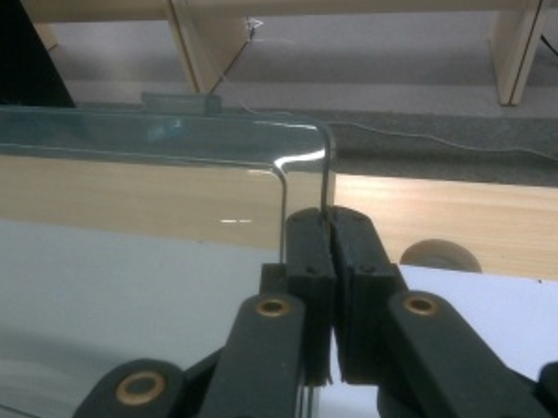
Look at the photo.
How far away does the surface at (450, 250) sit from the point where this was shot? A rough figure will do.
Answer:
Maybe 10 in.
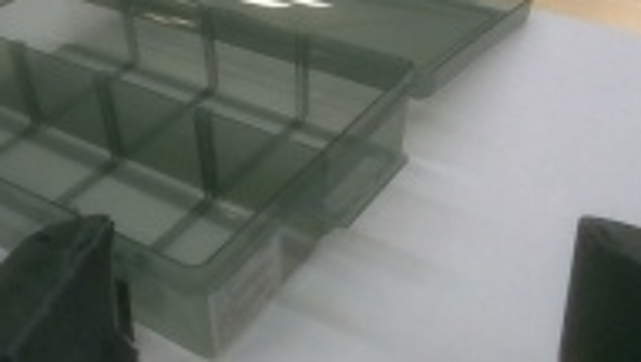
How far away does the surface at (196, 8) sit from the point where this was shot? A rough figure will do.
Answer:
Maybe 13 in.
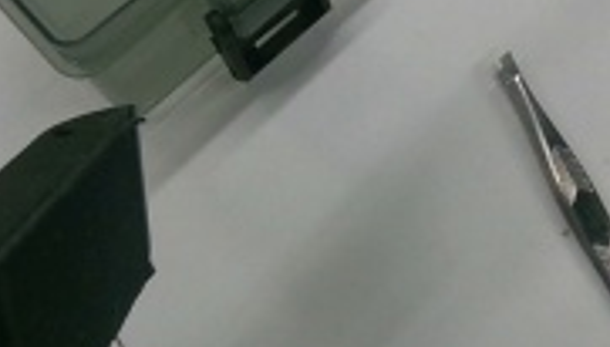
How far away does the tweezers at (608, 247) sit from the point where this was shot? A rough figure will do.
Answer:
Maybe 6 in.
